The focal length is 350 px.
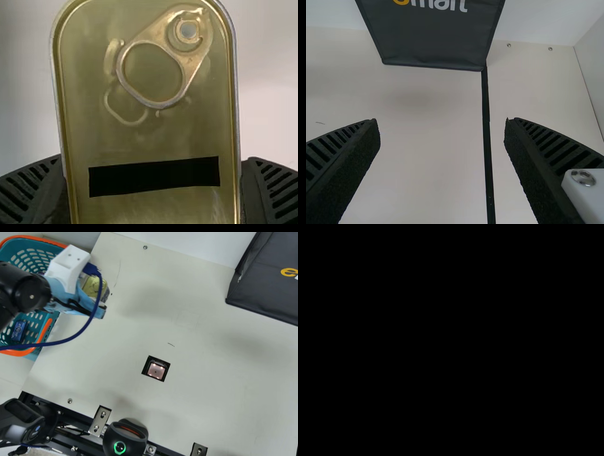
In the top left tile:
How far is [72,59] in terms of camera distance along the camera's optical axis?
11.1 centimetres

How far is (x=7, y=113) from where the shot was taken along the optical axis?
0.283 metres

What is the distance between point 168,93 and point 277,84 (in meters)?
0.181

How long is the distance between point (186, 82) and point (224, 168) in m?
0.030

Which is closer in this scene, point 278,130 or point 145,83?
point 145,83

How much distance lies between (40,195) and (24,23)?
8.43 inches

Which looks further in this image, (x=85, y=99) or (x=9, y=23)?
(x=9, y=23)

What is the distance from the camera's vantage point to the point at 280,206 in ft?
0.297

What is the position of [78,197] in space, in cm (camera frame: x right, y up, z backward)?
(-2.2, -2.7, -11.3)

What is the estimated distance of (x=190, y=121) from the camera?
0.110m

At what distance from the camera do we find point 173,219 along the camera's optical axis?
0.112m

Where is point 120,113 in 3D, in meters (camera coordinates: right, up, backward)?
(-0.009, -0.001, -0.111)

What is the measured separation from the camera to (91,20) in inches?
4.33

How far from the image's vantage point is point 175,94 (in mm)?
109

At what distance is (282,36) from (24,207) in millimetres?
231

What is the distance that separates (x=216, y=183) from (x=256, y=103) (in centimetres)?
16.9

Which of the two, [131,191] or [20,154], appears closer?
[131,191]

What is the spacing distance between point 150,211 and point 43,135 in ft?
0.612

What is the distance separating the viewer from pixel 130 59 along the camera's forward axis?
0.360 ft

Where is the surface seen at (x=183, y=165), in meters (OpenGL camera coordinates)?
(0.011, -0.017, -0.111)

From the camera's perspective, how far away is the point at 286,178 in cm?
10.3
